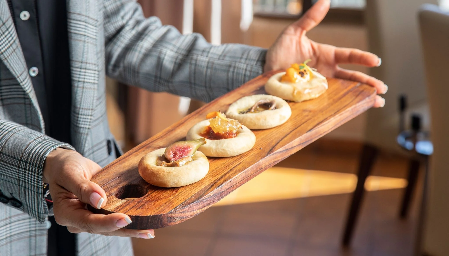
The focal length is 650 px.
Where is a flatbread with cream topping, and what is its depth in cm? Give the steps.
Position in the image: (297, 83)
Opposite edges: (265, 85), (326, 82)
Apparent span = √((326 − 265)² + (85 − 82)²) = 61 px
True span ≈ 9.2 cm
Distance = focal length × true span / apparent span = 650 × 9.2 / 61 = 98.0 cm
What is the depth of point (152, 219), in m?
0.695
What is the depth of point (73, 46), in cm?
87.3
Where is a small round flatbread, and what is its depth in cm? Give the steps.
Position in the image: (173, 172)
Opposite edges: (139, 171), (208, 170)
Apparent span = √((208 − 139)² + (171 − 170)²) = 69 px
True span ≈ 7.9 cm
Distance = focal length × true span / apparent span = 650 × 7.9 / 69 = 74.4 cm
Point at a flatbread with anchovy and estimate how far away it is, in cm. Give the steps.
Position in the image: (260, 111)
Opposite edges: (226, 111), (291, 111)
Apparent span = 291 − 226 = 65 px
True span ≈ 9.0 cm
Distance = focal length × true span / apparent span = 650 × 9.0 / 65 = 90.0 cm
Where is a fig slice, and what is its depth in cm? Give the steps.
Position in the image: (182, 149)
Opposite edges: (164, 155), (205, 141)
Apparent span = √((205 − 164)² + (155 − 141)²) = 43 px
True span ≈ 5.3 cm
Distance = focal length × true span / apparent span = 650 × 5.3 / 43 = 80.1 cm
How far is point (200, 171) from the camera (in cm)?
75.6
